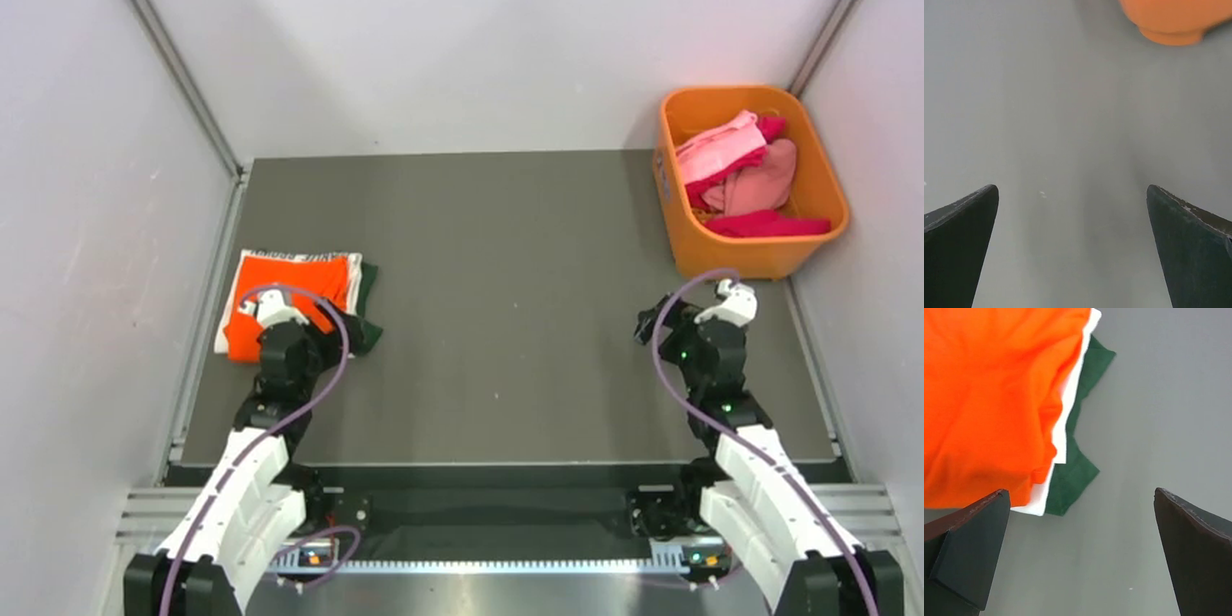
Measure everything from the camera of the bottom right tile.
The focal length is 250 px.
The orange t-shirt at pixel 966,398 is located 11.0 centimeters from the end effector's fingertips.
